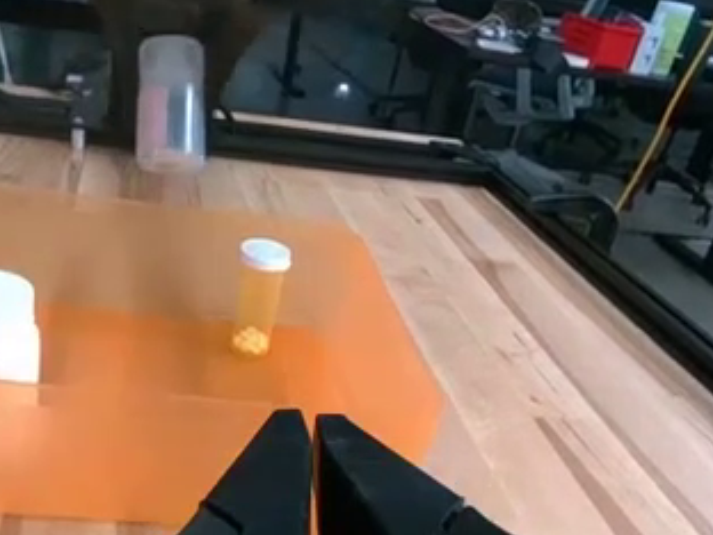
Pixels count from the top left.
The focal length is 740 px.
Give the 3D distance separating the point at (490, 94) and the point at (53, 401).
(A) 680.0 centimetres
(B) 333.6 centimetres
B

please estimate depth for the point at (53, 401)
(A) 50.2 centimetres
(B) 102.2 centimetres
(C) 24.7 centimetres
C

Does the point at (327, 497) or the point at (78, 478) sit farther from the camera?
(A) the point at (327, 497)
(B) the point at (78, 478)
B

camera-to-point at (318, 106) minus camera-to-point at (339, 195)?
(A) 288.3 centimetres
(B) 405.3 centimetres
A

Judging by depth only, is the point at (490, 94) nearer to the viewer than the point at (405, 172)?
(A) Yes
(B) No
B

Measure how far the point at (405, 172) and the point at (318, 106) are from each other.
(A) 287.4 centimetres
(B) 819.0 centimetres
(C) 485.2 centimetres
(D) 170.3 centimetres
A

